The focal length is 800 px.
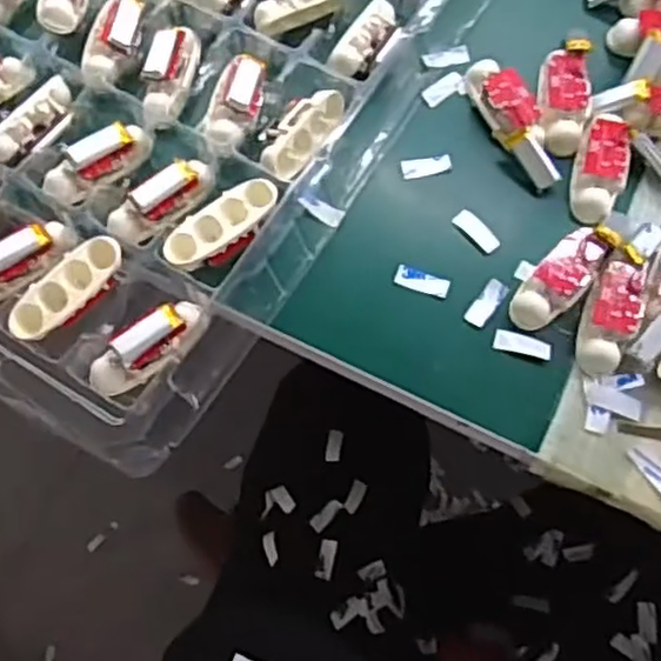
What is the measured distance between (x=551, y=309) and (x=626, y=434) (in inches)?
2.70

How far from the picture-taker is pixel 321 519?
0.559m

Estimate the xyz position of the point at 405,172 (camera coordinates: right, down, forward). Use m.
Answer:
(0.041, -0.088, 0.439)

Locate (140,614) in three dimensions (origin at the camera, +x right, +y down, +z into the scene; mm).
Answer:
(-252, 372, 1055)

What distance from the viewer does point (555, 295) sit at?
0.400m

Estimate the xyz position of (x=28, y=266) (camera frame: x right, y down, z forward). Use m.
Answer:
(-0.157, -0.034, 0.402)

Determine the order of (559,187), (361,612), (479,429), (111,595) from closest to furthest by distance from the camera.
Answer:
(479,429), (559,187), (361,612), (111,595)

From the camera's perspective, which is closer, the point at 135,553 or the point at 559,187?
the point at 559,187

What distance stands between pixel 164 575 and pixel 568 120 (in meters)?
0.845

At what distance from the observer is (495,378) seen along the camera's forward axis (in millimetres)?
405

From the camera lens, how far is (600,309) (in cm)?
39.7

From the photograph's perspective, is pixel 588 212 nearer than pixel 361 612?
Yes

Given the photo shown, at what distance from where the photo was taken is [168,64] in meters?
0.431

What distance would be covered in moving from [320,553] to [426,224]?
243 millimetres

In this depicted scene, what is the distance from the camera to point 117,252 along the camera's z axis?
0.391m

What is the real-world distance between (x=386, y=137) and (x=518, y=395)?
15.9 centimetres

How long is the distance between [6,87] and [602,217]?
337mm

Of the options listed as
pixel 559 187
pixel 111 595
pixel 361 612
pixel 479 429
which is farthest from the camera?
pixel 111 595

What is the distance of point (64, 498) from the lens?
1107 millimetres

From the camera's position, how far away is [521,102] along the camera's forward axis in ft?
1.418

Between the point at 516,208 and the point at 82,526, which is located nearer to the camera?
the point at 516,208

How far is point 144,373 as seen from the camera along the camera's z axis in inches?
15.56

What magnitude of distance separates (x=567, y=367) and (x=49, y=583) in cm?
89.7
